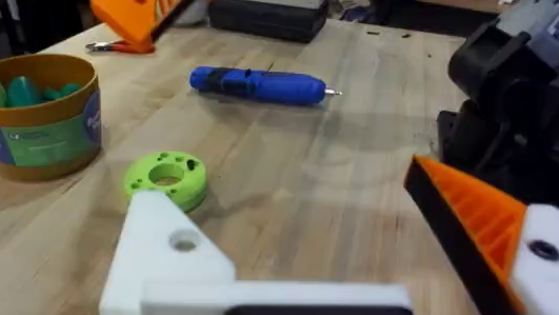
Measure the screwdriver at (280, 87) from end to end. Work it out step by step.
Actual span ≈ 23.6 cm
Opposite edges: (189, 80), (340, 92)
Span in the image = √((340 - 189)² + (92 - 80)²) = 151 px
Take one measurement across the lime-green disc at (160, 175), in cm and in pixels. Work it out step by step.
Actual span ≈ 8.7 cm
Opposite edges: (130, 168), (206, 187)
Span in the image = √((206 - 130)² + (187 - 168)²) = 78 px
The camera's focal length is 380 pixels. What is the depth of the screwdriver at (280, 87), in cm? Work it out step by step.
Depth = focal length · actual span / span in the image = 380 · 23.6 / 151 = 59.4 cm
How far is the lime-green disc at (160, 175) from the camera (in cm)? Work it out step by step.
Depth = focal length · actual span / span in the image = 380 · 8.7 / 78 = 42.4 cm
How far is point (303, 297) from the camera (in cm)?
10.3
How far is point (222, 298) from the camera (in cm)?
10.2
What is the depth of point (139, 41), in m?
0.207
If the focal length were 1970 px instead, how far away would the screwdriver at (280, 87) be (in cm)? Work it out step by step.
Depth = focal length · actual span / span in the image = 1970 · 23.6 / 151 = 307.9 cm
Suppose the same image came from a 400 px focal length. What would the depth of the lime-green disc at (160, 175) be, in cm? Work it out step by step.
Depth = focal length · actual span / span in the image = 400 · 8.7 / 78 = 44.6 cm
